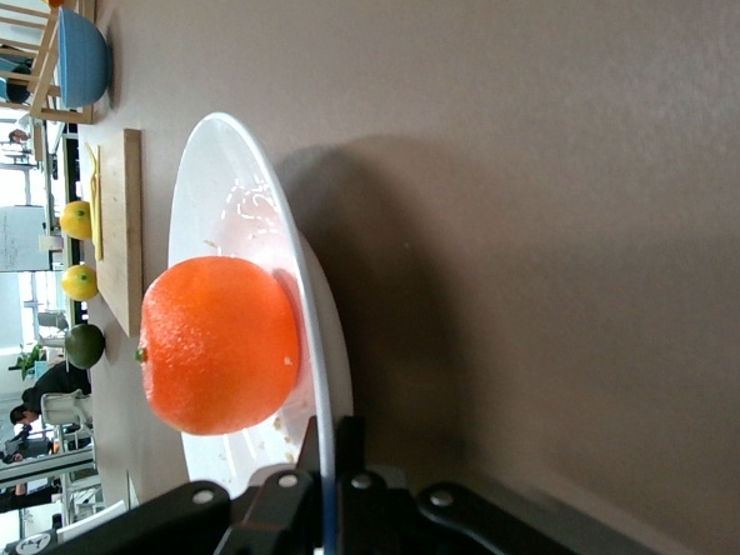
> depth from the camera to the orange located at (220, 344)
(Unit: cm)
Approx. 17 centimetres.
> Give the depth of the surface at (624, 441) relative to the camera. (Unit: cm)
Approx. 10 centimetres.
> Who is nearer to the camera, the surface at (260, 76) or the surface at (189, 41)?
The surface at (260, 76).
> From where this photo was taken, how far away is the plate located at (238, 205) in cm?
Approx. 22 centimetres.
